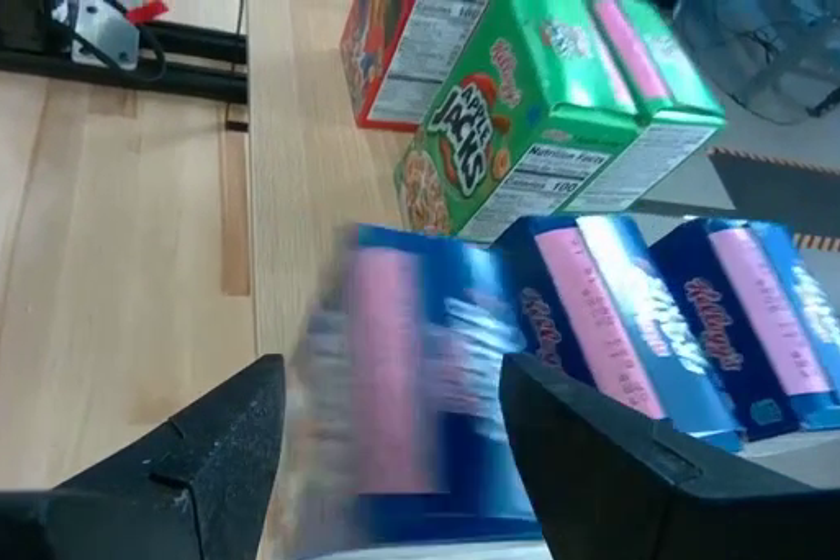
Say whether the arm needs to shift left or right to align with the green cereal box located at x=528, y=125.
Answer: Right
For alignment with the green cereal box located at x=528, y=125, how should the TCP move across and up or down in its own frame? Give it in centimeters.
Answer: 5.2 cm to the right, 4.4 cm up
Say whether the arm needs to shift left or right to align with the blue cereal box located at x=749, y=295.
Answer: Right
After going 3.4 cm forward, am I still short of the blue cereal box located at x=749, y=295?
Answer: Yes
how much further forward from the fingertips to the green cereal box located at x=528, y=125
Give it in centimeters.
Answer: 10.5 cm
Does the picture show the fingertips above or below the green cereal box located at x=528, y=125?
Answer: Below
